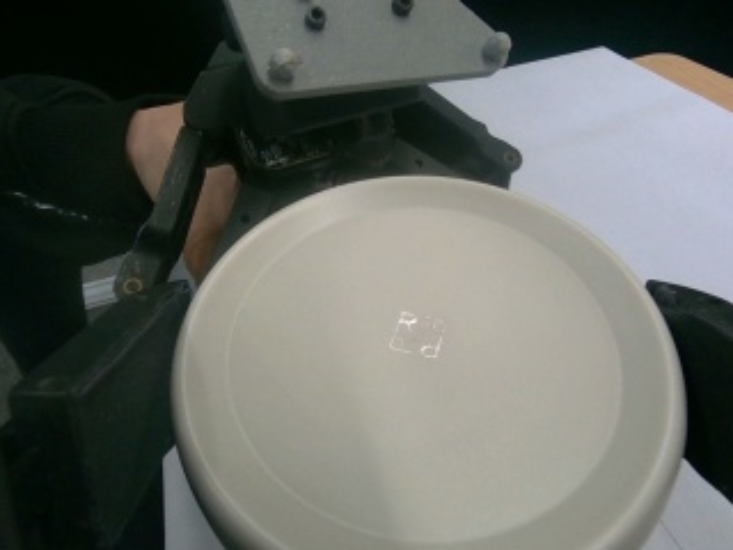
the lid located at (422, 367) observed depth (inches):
3.0
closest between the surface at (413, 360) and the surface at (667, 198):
surface at (413, 360)
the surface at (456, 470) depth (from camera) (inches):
2.7
